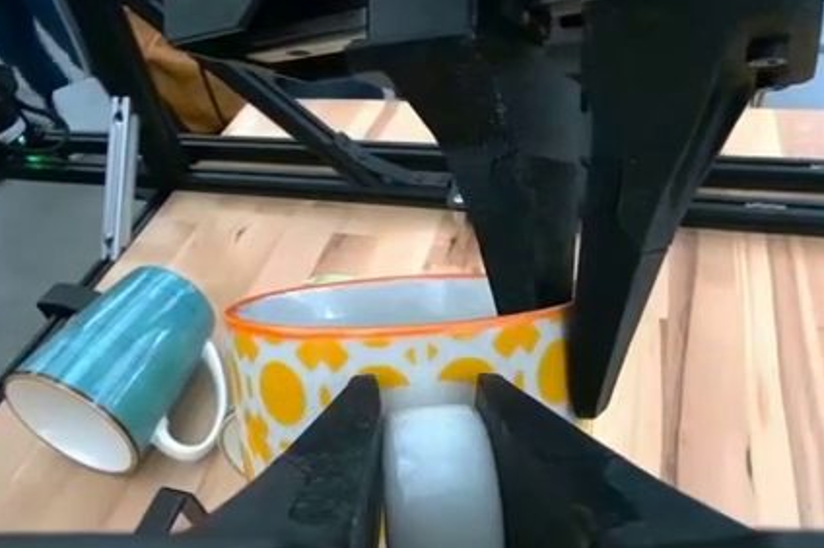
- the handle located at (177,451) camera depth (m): 0.411
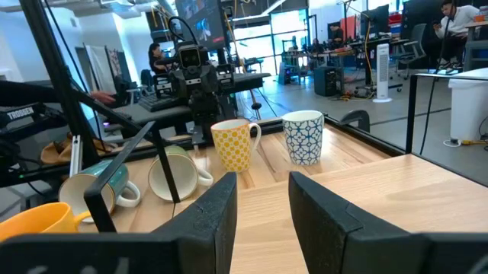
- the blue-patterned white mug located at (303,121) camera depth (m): 0.502
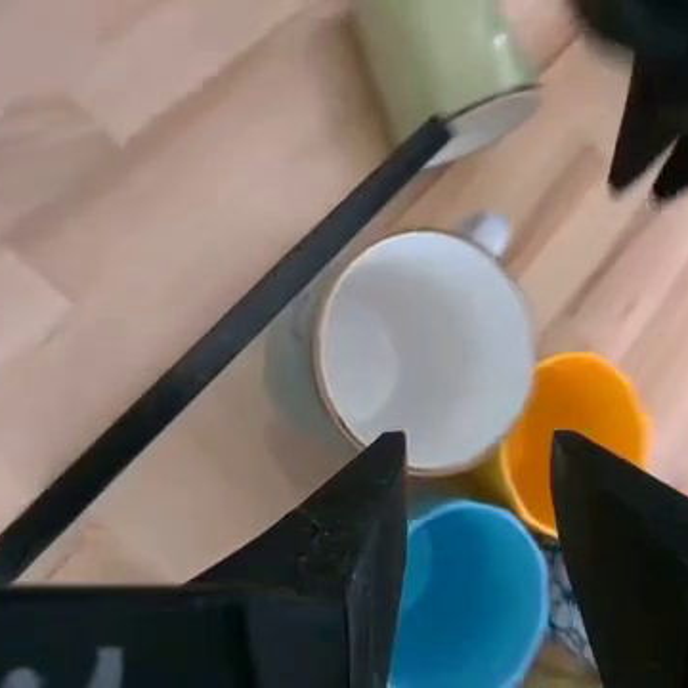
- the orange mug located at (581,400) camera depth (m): 0.326
